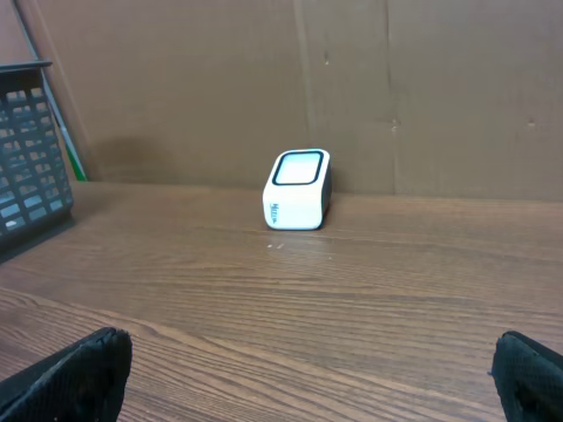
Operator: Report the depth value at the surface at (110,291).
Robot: ~0.501 metres
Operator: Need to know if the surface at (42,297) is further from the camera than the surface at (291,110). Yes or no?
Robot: no
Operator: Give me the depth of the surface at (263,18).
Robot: ~0.609 metres
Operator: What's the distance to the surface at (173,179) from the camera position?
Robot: ~0.890 metres
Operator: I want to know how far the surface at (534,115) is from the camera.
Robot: ~0.486 metres
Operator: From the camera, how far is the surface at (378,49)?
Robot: ~0.544 metres
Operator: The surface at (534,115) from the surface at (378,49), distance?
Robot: ~0.235 metres
